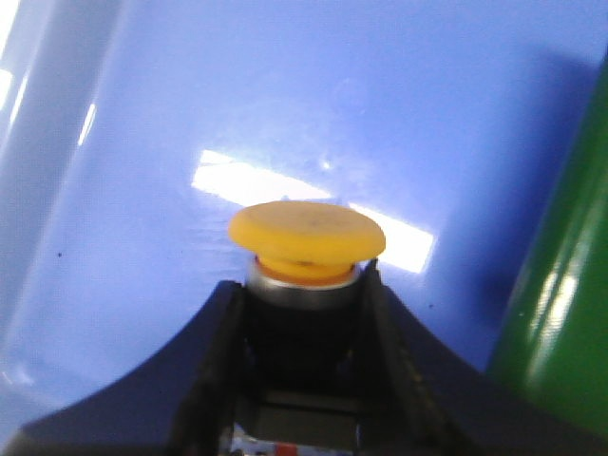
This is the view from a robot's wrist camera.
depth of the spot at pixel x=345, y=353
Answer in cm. About 11.9 cm.
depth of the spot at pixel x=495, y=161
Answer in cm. About 20.5 cm.
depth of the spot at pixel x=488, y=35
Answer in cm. About 20.6 cm.
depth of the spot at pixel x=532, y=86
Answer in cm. About 20.4 cm.
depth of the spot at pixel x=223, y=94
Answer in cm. About 21.0 cm.
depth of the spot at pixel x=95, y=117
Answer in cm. About 20.7 cm.
